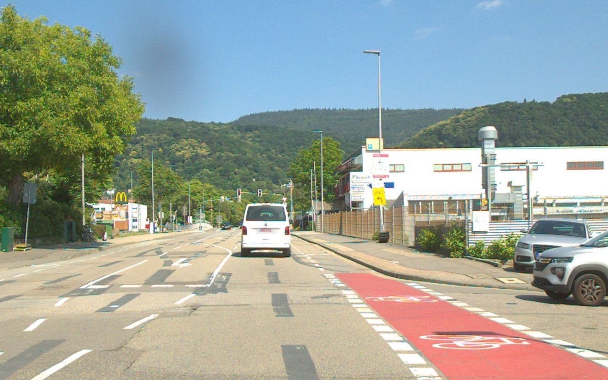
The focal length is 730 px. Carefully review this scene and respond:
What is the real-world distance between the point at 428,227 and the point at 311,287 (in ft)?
42.1

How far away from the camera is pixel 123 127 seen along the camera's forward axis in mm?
39166

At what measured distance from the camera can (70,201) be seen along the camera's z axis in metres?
52.3

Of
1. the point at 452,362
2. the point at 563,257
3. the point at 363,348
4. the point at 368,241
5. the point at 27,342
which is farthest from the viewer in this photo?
the point at 368,241

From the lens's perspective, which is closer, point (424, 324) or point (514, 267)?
point (424, 324)

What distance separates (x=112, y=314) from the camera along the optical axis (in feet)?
37.9

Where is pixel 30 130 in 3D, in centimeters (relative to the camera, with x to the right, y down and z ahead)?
(-1245, -260, 3336)

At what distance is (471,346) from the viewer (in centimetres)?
848

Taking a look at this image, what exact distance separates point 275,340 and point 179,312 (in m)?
3.63

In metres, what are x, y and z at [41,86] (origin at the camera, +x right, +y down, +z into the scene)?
(-12.34, -4.65, 34.54)

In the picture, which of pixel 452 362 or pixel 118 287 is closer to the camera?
pixel 452 362

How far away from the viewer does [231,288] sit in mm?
15989

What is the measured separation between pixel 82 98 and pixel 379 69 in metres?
14.6

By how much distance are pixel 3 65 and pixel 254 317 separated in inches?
1039

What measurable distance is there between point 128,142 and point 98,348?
106ft

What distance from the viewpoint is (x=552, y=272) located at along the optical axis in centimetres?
1337

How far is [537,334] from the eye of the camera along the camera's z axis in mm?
9312

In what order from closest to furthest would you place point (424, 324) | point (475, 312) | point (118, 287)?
point (424, 324), point (475, 312), point (118, 287)

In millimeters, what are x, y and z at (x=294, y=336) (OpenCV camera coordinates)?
(-114, 1753, 9175)

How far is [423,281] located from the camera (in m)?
17.5

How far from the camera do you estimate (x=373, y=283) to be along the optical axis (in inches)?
663

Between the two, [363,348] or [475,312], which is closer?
[363,348]

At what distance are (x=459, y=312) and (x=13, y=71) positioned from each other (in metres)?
26.7
